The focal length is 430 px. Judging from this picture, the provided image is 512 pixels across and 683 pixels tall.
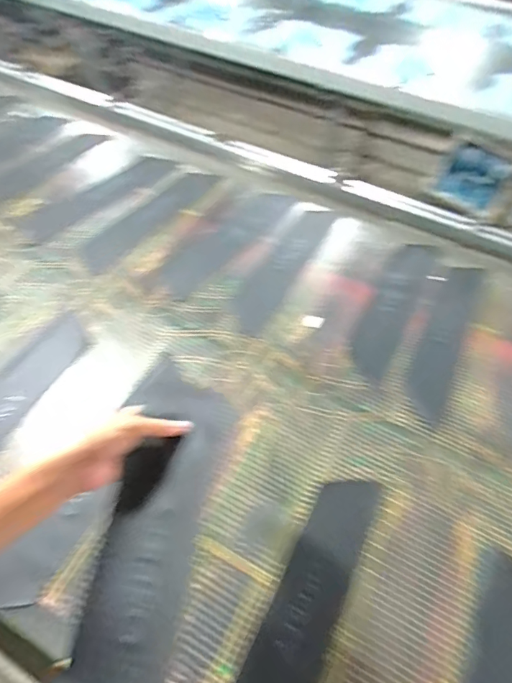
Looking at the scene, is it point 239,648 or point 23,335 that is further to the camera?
point 23,335

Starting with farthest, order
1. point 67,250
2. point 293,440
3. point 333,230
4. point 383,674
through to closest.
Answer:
point 333,230 → point 67,250 → point 293,440 → point 383,674

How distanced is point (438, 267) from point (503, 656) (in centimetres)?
79.5

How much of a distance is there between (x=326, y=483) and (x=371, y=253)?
62.0 centimetres

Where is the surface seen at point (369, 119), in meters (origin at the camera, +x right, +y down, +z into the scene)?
(0.658, -1.288, 2.480)

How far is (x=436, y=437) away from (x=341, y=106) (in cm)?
217.5

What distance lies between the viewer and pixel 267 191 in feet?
3.964

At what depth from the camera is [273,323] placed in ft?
3.017

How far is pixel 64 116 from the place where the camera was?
135.9 cm

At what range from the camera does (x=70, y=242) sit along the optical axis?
3.337 feet

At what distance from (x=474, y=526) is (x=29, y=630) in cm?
68.1

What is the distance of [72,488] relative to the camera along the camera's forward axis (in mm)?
439

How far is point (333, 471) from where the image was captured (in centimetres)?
73.3

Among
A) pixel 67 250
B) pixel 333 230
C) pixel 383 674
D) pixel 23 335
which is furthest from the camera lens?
pixel 333 230

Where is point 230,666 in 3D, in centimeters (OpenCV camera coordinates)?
(-3.4, 43.2, 56.8)

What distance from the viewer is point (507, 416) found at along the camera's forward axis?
813 mm

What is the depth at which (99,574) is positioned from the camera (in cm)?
42.1

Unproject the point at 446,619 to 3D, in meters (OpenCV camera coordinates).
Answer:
(0.274, 0.400, 0.614)

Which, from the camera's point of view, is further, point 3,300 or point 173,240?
point 173,240

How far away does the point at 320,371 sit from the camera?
2.800 feet

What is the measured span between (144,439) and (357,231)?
2.832 feet

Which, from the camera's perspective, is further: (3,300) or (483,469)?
(3,300)

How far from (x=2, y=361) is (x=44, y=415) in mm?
148
